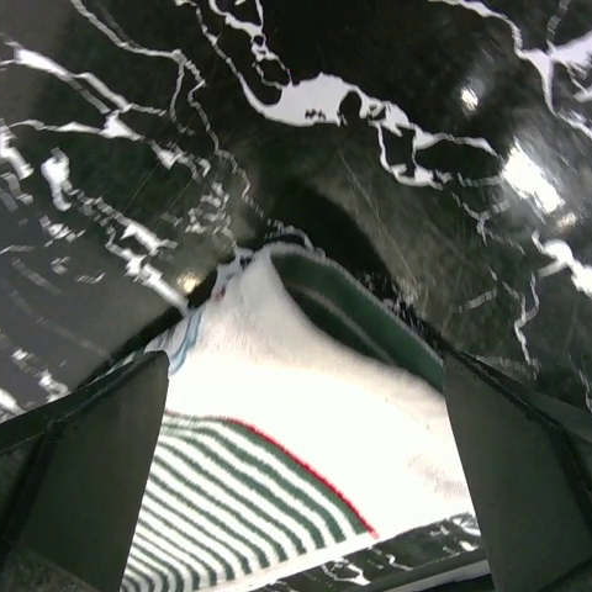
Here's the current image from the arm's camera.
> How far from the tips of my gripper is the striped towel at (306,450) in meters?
0.098 m.
